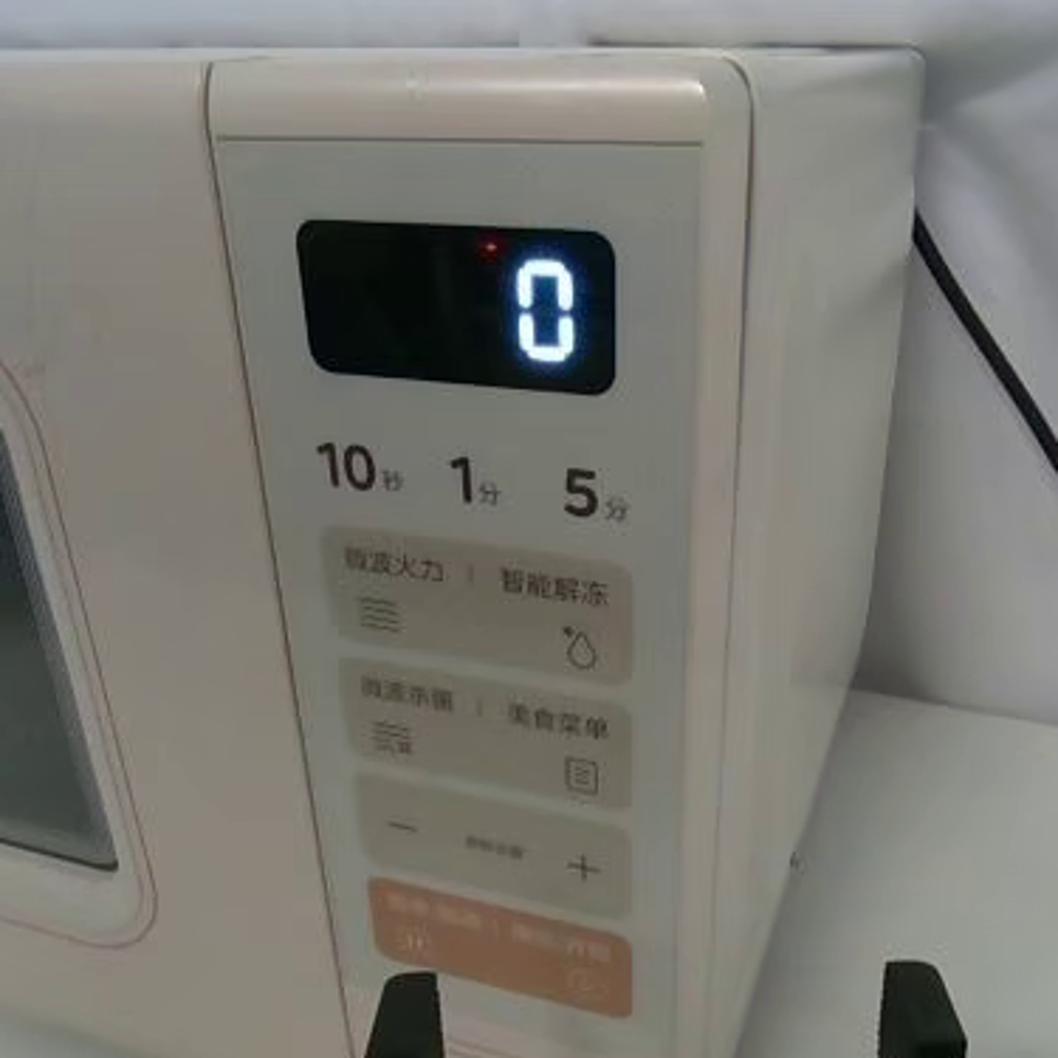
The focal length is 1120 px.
Do you know how wide the glowing display is?
A: 0.012 m
B: 0.023 m
B: 0.023 m
How long is it, the orange key?
A: 0.220 m
B: 0.031 m
C: 0.114 m
D: 0.059 m
D: 0.059 m
In the actual world, the glowing display at (x=458, y=311) is how far from the orange key at (x=506, y=946)?
A: 0.130 m
B: 0.276 m
C: 0.061 m
A: 0.130 m
Depth of the orange key from the viewer?
A: 0.035 m
B: 0.066 m
C: 0.124 m
D: 0.232 m
D: 0.232 m
